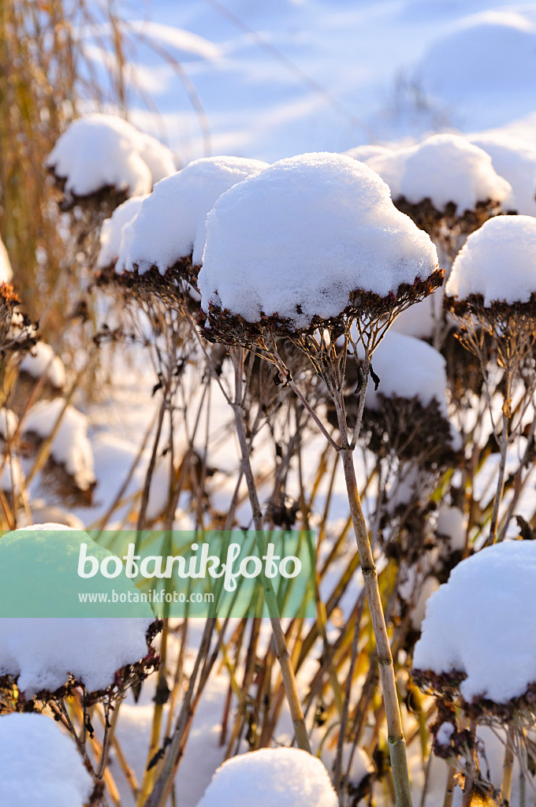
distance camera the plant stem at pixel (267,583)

Roughly 462 millimetres.

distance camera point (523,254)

Roughly 444 millimetres.

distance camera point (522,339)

Roughly 450 millimetres.

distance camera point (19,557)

Roughly 401 millimetres.

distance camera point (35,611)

Roughly 388 millimetres.

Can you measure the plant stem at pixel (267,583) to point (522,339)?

Roughly 156 millimetres.

